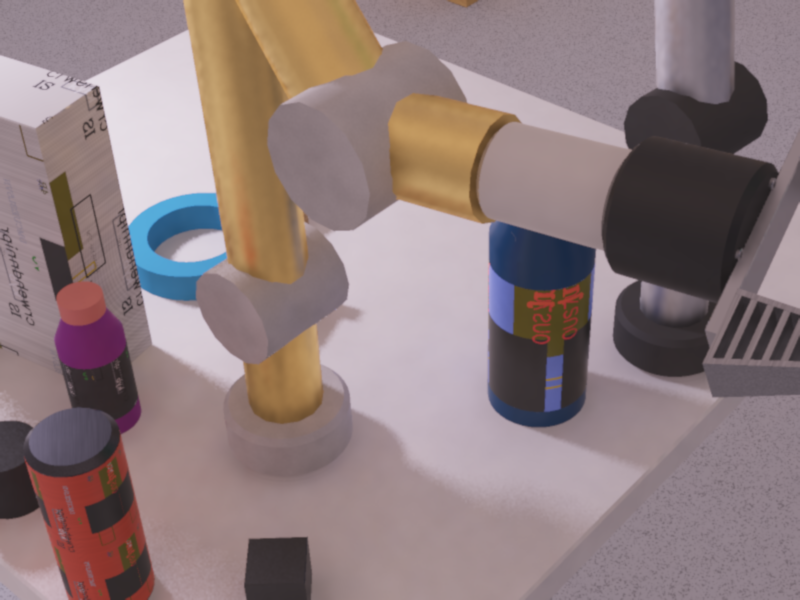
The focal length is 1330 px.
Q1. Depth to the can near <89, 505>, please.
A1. It's 0.732m away.

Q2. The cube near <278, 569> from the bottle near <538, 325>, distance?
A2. I'd say 0.227m.

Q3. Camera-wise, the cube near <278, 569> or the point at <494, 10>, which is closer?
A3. That's the cube near <278, 569>.

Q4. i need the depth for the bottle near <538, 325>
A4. Depth: 0.855m.

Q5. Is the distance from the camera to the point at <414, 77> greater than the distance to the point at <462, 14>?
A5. no

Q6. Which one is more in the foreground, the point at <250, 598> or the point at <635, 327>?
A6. Looks like the point at <250, 598>.

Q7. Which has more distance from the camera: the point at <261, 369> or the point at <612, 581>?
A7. That's the point at <612, 581>.

